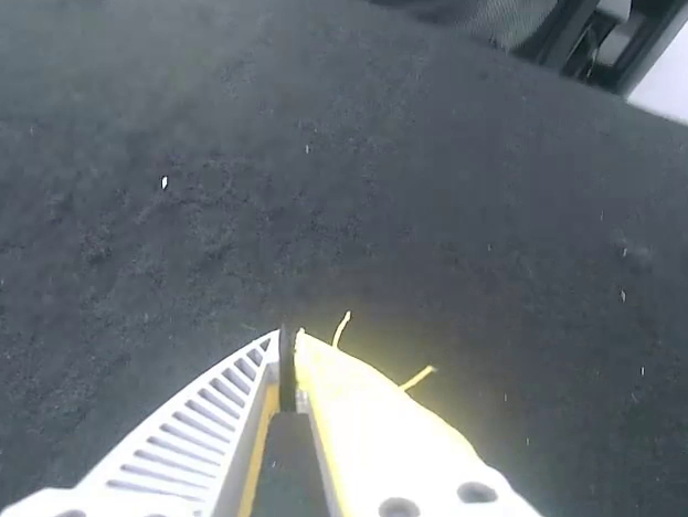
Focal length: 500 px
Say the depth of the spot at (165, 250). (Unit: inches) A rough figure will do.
8
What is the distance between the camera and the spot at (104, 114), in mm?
245
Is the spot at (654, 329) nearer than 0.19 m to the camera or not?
no
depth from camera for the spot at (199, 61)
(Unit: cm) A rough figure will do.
28
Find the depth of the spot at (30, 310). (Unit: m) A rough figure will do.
0.18
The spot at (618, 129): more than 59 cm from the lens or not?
no
